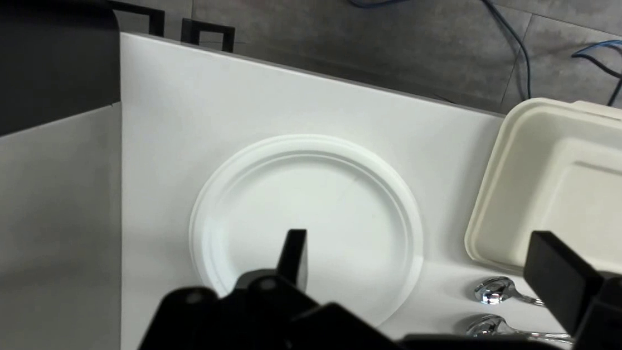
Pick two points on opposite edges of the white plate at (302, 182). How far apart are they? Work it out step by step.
Real size ~ 21.8 cm
Edges: (197, 200), (422, 244)
Size in the image = sqrt((422 - 197)**2 + (244 - 200)**2) = 229 px
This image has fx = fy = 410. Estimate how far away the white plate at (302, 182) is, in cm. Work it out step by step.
Distance = focal length * real size / size in the image = 410 * 21.8 / 229 = 39.0 cm
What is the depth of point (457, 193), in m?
0.39
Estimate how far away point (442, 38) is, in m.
1.05
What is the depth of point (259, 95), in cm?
35.2
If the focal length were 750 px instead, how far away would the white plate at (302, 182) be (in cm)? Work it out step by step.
Distance = focal length * real size / size in the image = 750 * 21.8 / 229 = 71.4 cm
